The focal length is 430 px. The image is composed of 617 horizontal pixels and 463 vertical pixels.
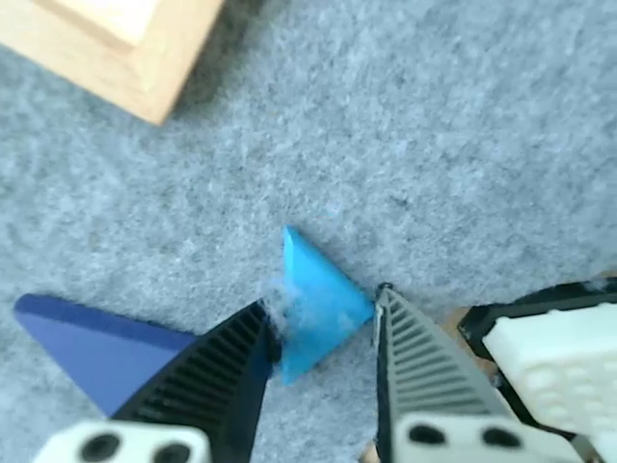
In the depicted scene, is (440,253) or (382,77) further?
(440,253)

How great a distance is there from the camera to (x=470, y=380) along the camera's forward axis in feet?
0.285

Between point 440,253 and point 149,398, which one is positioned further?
point 440,253

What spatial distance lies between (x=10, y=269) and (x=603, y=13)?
146mm

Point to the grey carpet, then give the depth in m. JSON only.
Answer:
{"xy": [464, 145], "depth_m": 0.103}

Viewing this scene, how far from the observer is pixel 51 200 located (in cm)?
9.9

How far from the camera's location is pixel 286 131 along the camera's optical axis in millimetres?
97

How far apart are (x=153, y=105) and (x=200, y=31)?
0.054 ft

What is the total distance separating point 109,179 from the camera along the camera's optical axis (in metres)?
0.098

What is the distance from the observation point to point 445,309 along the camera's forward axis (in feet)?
0.410

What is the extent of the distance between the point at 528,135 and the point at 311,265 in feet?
0.196

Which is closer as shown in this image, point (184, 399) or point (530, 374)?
point (184, 399)

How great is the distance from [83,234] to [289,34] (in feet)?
0.216

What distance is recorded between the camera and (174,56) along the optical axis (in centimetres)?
8.1

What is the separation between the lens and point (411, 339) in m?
0.101

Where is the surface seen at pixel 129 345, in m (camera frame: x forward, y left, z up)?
(0.110, 0.045, -0.029)

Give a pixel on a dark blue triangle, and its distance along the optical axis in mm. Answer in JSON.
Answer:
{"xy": [96, 342], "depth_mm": 109}

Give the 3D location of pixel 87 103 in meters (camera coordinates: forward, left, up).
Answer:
(0.091, 0.046, 0.027)

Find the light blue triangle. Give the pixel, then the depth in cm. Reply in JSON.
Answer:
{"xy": [311, 289], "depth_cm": 10.8}

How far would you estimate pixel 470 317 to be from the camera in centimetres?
13.0
